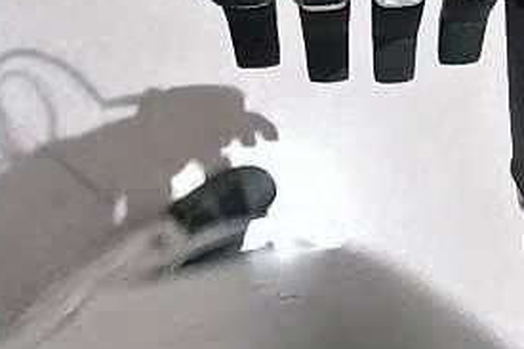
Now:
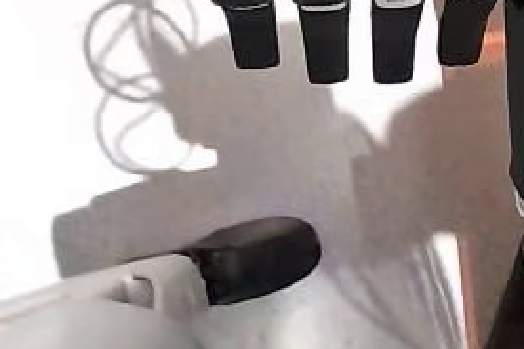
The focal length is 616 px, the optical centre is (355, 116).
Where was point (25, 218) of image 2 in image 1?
[299, 98]
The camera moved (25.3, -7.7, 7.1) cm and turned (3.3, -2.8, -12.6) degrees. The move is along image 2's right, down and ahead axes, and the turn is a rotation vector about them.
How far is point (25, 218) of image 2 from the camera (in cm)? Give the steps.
Match in image 1: (299, 98)
Lens distortion: small
Corrected for the turn = (299, 98) rotated by (-3.3, 2.8, 12.6) degrees = (330, 125)
Disparity in x = 330 - 25 = 305 px
Pixels from centre = 330 - 355 = -25 px
Depth = (focal length · move right - pixels from centre · move ahead) / disparity = (616 · 25.3 - (-25) · 7.1) / 305 = (15584.8 - (-177.5)) / 305 = 15762.3 / 305 = 51.7 cm
